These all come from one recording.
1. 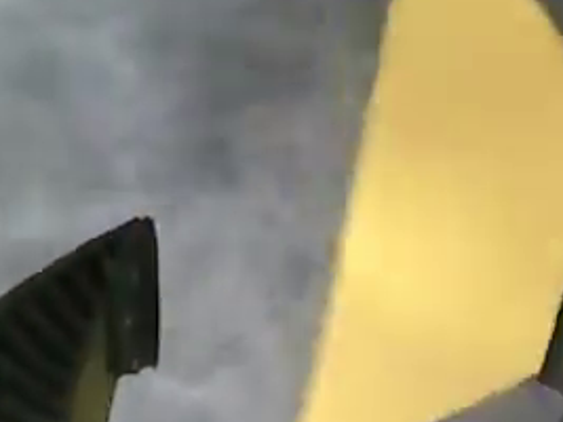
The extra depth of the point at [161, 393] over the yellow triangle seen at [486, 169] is 25 millimetres.
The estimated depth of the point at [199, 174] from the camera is 139 millimetres.
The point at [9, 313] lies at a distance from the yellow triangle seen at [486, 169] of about 67 millimetres.
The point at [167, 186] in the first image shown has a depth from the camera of 140 millimetres.
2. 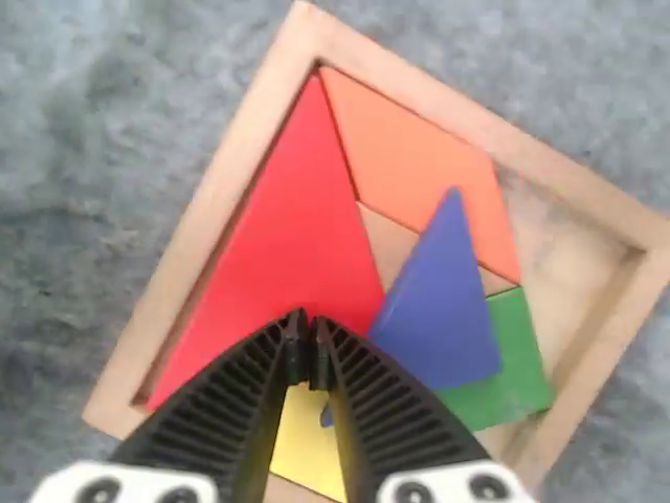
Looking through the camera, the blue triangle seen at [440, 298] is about 125 millimetres away.
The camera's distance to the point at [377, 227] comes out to 126 millimetres.
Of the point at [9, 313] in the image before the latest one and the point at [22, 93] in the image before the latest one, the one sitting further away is the point at [22, 93] in the image before the latest one.
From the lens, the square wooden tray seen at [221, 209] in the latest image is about 125 millimetres away.
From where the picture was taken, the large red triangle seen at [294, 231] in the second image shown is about 125 millimetres away.
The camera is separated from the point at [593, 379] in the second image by 135 millimetres.
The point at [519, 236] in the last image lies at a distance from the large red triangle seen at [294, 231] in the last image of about 64 millimetres.
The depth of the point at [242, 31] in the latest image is 125 millimetres.
